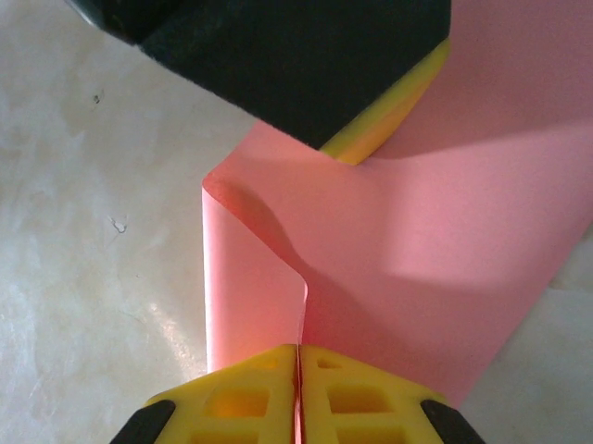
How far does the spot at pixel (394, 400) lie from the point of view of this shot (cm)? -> The spot at pixel (394, 400) sits about 6.4 cm away.
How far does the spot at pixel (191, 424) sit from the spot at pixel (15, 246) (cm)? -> approx 12.6 cm
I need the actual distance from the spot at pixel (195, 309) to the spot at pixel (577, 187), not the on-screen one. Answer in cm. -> Around 11.4 cm.
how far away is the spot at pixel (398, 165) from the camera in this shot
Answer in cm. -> It's roughly 10.7 cm from the lens.
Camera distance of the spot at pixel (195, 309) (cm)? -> It's roughly 11.5 cm from the lens.
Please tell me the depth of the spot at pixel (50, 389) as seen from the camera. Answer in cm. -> 12.1 cm.
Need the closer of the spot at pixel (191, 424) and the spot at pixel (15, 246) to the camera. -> The nearer one is the spot at pixel (191, 424).
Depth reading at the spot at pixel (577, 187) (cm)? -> Roughly 9.4 cm from the viewpoint.
